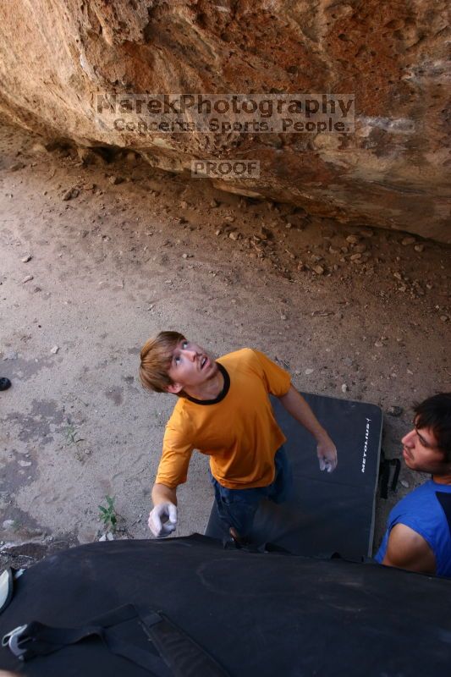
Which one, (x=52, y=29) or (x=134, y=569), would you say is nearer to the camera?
(x=134, y=569)

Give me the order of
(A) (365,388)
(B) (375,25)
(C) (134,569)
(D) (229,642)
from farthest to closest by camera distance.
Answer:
(A) (365,388) > (B) (375,25) > (C) (134,569) > (D) (229,642)

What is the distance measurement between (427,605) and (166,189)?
14.2 feet

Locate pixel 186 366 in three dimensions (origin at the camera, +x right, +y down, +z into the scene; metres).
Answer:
(-0.13, 0.09, 1.79)

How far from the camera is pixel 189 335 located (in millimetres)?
3729

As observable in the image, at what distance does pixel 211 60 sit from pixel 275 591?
7.48 feet

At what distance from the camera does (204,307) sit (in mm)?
3924

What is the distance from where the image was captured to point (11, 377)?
3.59 meters

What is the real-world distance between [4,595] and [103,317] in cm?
272

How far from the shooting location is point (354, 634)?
107 cm

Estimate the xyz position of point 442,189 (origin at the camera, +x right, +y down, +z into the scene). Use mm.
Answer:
(1204, -822, 2895)

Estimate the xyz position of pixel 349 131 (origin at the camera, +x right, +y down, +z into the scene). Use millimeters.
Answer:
(625, -1040, 2627)

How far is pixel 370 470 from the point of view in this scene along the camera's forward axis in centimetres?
287

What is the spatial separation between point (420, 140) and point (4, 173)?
14.2 ft

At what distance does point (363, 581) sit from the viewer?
132cm

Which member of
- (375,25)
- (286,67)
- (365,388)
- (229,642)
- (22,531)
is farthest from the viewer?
(365,388)

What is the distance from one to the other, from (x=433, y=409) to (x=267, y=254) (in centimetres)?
272

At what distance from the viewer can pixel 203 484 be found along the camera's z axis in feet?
9.69

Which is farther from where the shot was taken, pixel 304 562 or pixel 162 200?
pixel 162 200

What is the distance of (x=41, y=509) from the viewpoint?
9.46 ft

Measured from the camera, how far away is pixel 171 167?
4121mm

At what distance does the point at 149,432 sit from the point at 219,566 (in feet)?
6.04

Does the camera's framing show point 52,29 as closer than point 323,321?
Yes
